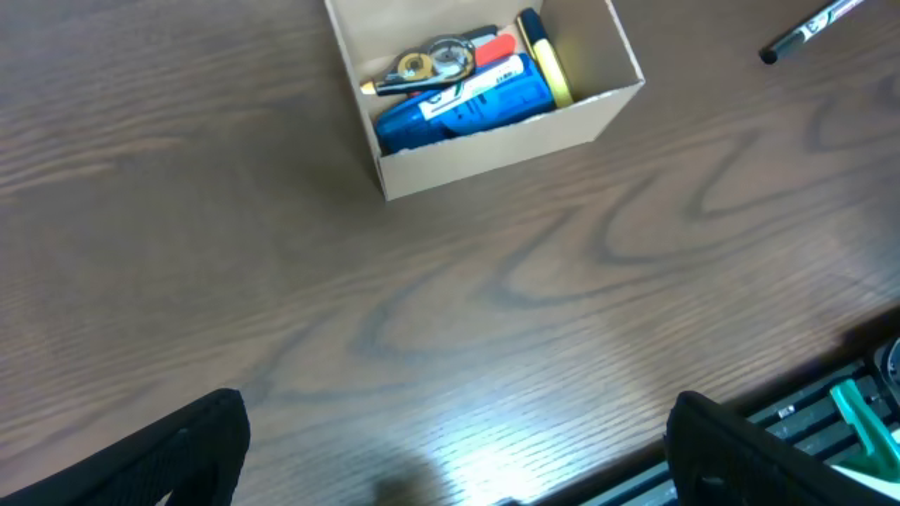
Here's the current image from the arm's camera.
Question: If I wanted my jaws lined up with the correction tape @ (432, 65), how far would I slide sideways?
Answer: It's 0.017 metres to the left.

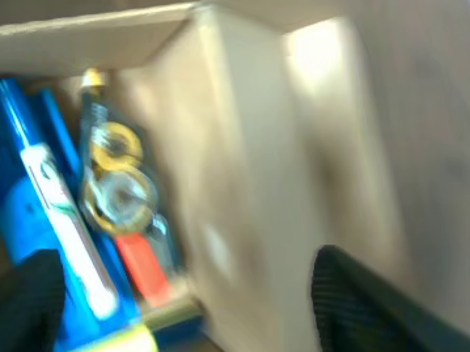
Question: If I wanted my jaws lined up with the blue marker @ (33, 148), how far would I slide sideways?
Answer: It's 0.078 metres to the left.

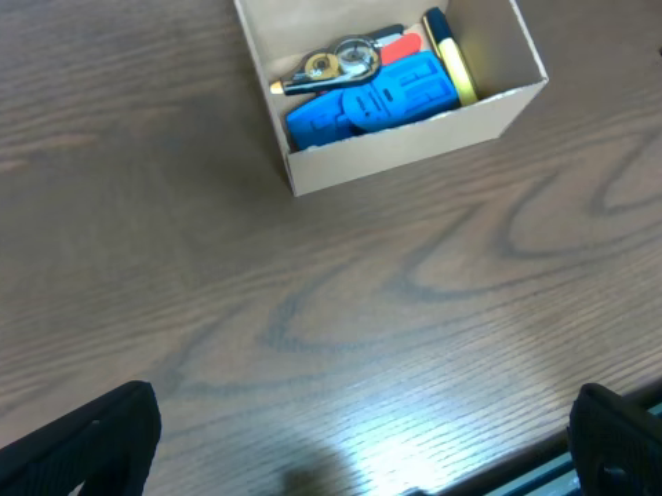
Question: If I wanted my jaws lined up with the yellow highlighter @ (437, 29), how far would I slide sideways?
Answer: It's 0.069 metres to the right.

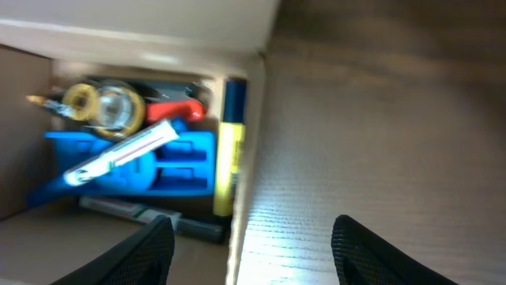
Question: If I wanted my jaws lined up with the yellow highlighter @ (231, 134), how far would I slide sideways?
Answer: It's 0.016 metres to the left.

